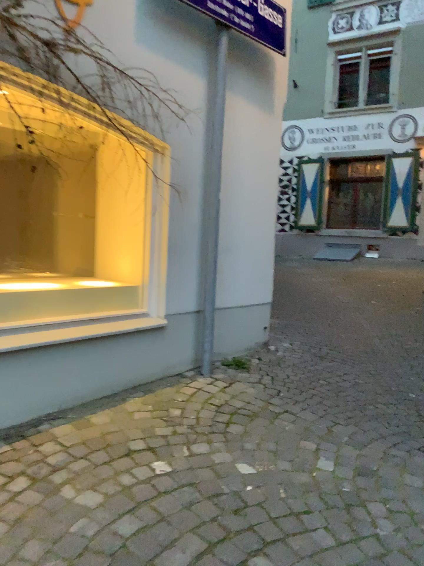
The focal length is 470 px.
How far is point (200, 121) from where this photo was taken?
3105mm

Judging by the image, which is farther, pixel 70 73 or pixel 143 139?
pixel 143 139

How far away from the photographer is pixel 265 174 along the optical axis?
3729 mm

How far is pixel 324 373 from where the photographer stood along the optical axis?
3572mm

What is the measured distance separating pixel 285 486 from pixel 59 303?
1.61 metres

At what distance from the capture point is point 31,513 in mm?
1750

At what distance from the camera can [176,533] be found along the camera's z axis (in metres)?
1.71

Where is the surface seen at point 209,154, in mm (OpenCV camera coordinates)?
(-9, -812, 3119)

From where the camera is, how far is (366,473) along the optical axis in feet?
7.25

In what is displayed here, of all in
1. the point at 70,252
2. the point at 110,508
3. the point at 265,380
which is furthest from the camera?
the point at 70,252

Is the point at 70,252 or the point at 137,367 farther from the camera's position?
the point at 70,252

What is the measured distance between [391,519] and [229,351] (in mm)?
1959

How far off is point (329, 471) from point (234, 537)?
26.7 inches

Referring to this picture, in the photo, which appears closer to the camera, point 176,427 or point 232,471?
point 232,471

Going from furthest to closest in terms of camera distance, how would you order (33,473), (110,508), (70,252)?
1. (70,252)
2. (33,473)
3. (110,508)

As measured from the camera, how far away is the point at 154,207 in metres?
2.90

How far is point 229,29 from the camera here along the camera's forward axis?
3.11 m

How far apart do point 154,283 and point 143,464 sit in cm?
127

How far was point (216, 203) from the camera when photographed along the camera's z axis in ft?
10.6

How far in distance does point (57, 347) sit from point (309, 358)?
2181 mm

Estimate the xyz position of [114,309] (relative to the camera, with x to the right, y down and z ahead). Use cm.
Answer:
(-61, 21, 297)

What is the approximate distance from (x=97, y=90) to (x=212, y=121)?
1.02 metres

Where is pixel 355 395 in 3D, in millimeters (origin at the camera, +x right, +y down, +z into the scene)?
(976, 804, 3166)
